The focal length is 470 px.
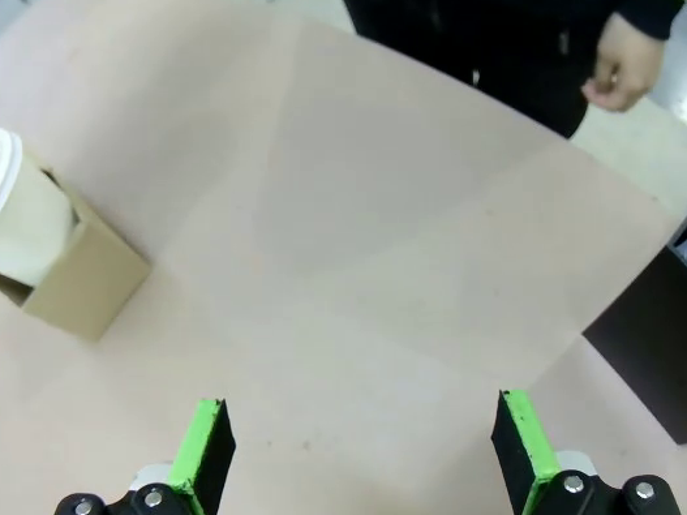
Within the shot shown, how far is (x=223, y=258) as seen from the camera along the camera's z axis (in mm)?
367

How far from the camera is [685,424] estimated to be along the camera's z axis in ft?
0.75

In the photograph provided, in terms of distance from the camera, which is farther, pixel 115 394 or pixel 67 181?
pixel 67 181

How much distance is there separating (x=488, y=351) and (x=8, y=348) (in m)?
0.43

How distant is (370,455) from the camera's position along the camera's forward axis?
0.29 metres

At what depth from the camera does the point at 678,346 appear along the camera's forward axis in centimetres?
19.7

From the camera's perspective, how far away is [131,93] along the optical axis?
476 mm

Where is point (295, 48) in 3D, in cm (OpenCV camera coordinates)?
(-4.8, -21.2, 44.9)

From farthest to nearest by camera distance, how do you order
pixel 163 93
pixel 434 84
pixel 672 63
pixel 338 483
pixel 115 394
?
pixel 672 63
pixel 163 93
pixel 434 84
pixel 115 394
pixel 338 483

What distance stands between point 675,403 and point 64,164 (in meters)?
0.59

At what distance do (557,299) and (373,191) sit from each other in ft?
0.52

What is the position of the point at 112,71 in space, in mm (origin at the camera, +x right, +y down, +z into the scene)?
(-279, -232, 503)

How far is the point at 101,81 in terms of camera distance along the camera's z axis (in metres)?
0.50

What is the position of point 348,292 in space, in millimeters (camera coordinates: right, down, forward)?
(4, 25, 337)

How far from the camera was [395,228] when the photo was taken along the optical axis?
35.0 cm

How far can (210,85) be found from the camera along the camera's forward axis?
0.45m

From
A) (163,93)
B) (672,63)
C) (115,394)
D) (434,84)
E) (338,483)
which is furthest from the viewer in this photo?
(672,63)

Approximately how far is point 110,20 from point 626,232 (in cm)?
67.7

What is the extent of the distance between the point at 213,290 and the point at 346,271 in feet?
0.34

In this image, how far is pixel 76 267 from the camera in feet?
1.00

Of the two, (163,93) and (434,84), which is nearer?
(434,84)

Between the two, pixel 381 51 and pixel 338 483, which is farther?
pixel 381 51

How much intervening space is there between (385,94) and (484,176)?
0.12 meters
